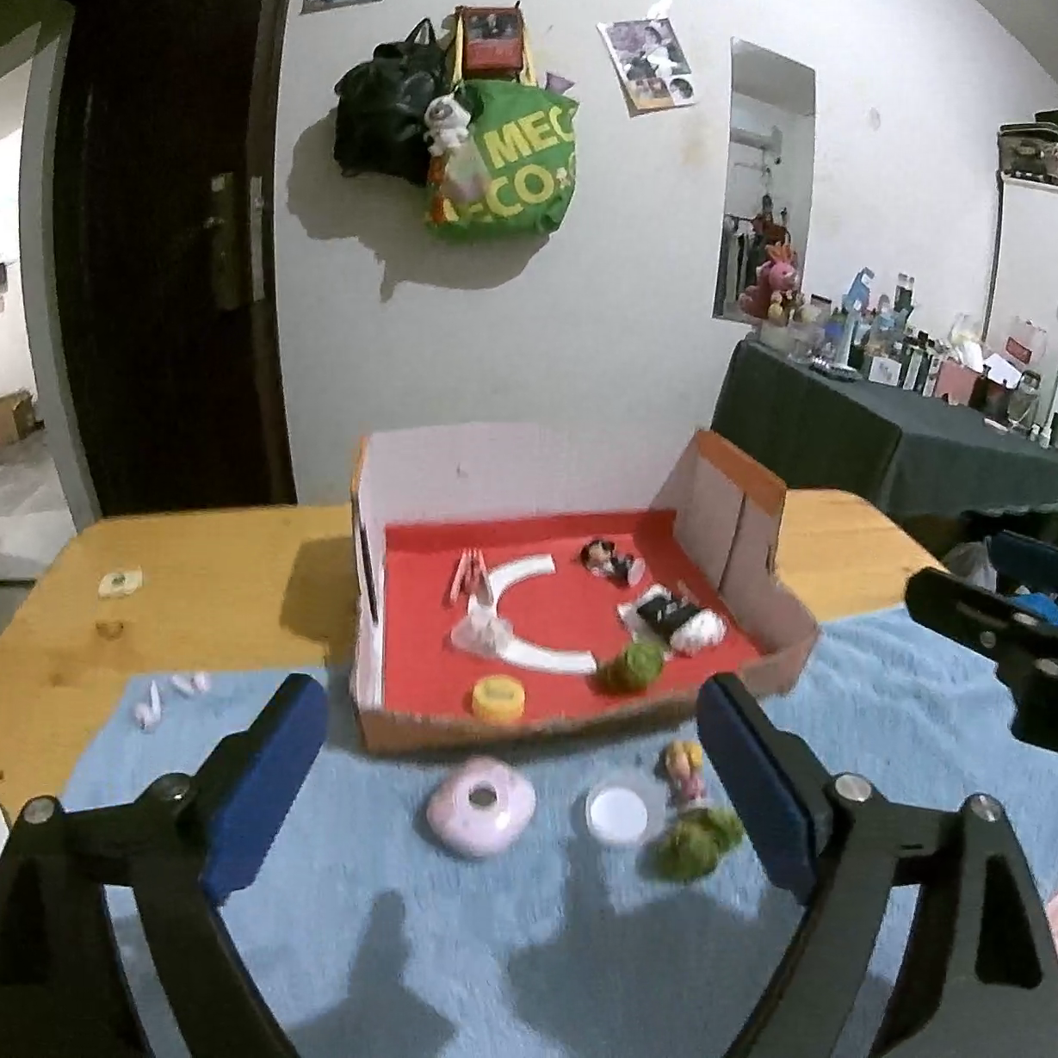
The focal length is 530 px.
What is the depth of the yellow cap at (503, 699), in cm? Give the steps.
True span ≈ 3.0 cm
Edges: (471, 699), (525, 699)
Span in the image = 525 − 471 = 54 px
Distance = focal length × true span ÷ span in the image = 530 × 3.0 ÷ 54 = 29.4 cm
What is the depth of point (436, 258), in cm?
111.8
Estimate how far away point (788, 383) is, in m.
1.112
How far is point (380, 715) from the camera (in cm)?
24.4
